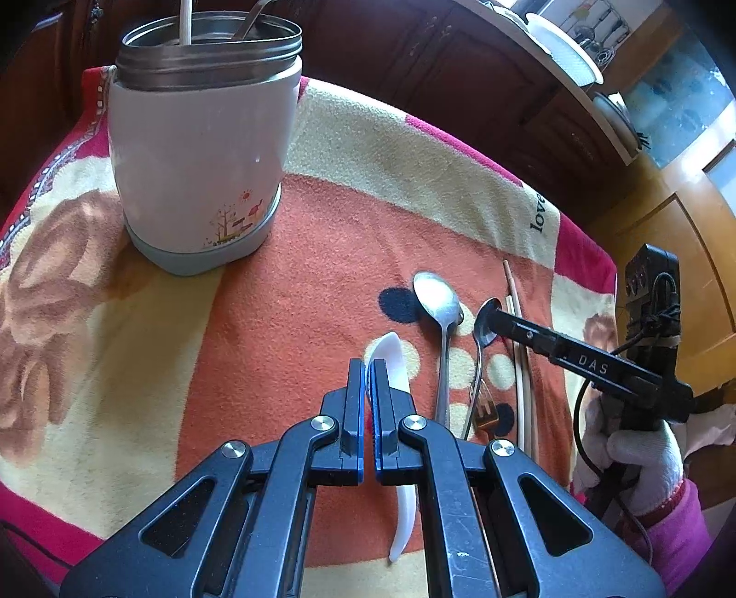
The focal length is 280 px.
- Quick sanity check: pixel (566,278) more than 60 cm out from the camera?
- no
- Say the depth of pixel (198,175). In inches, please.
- 3.7 in
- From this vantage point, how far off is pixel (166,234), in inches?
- 4.4 in
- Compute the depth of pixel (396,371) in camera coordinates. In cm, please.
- 16.5 cm
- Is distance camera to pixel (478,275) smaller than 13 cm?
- no
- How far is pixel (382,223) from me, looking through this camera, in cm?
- 22.0 cm
